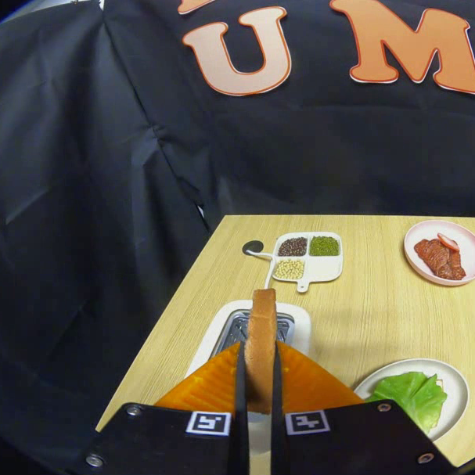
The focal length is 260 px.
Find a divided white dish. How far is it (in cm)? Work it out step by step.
Position in the image: (327, 268)
Edges: (273, 262), (342, 262)
Span in pixels = 342 - 273 = 69 px
True span: about 14.8 cm
Distance = focal length * true span / span in pixels = 260 * 14.8 / 69 = 55.8 cm
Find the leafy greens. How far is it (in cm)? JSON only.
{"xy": [413, 396], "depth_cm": 25.0}
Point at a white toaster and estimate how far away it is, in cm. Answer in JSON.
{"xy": [300, 319], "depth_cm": 26.3}
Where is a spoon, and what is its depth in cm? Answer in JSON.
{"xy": [259, 252], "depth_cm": 61.3}
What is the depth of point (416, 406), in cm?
23.1
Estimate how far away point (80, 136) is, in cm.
56.5
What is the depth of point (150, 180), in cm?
82.6
